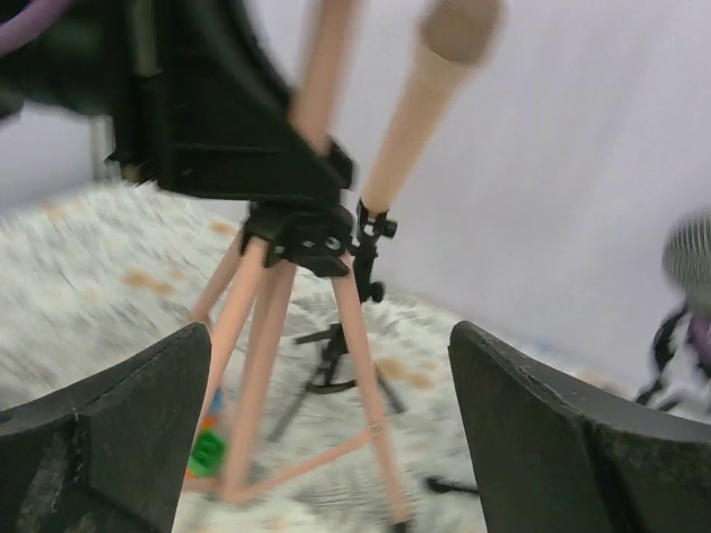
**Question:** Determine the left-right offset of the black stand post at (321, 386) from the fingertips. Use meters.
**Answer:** Probably 0.010 m to the left.

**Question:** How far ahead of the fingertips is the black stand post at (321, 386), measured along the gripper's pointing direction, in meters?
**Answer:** The black stand post at (321, 386) is 0.169 m ahead.

